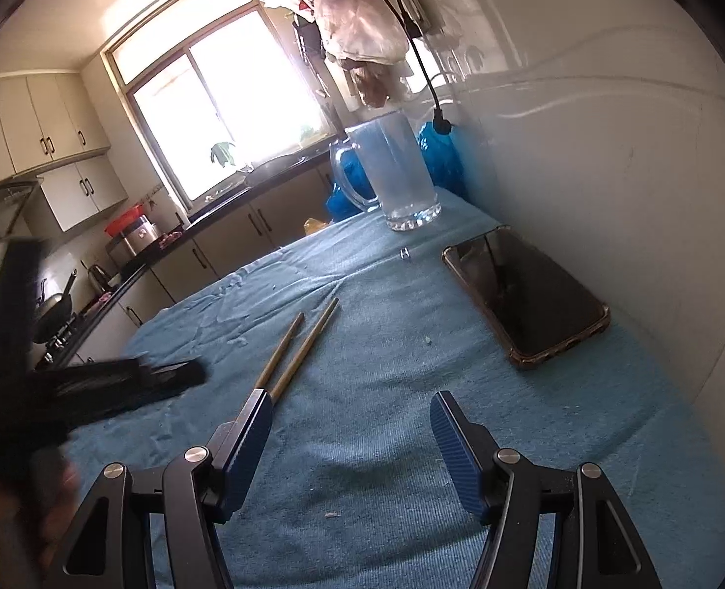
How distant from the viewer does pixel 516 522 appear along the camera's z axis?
4.6cm

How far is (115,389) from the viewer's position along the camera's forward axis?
0.302 feet

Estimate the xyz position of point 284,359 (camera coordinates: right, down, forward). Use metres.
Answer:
(-0.070, 0.058, 0.261)

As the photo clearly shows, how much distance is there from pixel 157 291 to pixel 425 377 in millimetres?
1713

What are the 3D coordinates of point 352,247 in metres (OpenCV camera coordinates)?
(-0.013, -0.064, 0.405)

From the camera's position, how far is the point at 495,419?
0.468ft

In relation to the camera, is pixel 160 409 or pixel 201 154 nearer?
pixel 160 409

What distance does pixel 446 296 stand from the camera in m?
0.247

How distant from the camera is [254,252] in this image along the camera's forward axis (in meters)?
1.470

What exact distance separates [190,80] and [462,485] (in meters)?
2.382

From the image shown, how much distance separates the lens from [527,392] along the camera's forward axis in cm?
14.6

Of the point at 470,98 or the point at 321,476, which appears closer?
the point at 321,476

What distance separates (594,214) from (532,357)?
0.761 feet

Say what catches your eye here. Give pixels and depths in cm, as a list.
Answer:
- blue cloth [381,468]: 14.5 cm
- dark phone [528,296]: 19.5 cm

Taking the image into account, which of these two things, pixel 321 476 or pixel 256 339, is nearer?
pixel 321 476

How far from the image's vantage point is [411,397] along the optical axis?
0.587 ft

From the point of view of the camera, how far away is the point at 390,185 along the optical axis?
37.0 cm

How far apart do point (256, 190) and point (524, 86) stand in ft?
4.248
